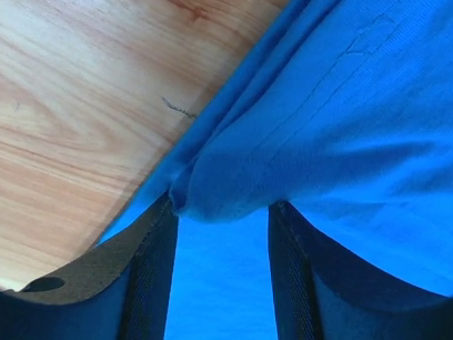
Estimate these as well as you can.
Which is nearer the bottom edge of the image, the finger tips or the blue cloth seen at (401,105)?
the finger tips
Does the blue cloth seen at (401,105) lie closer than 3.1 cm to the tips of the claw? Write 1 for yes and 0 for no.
0
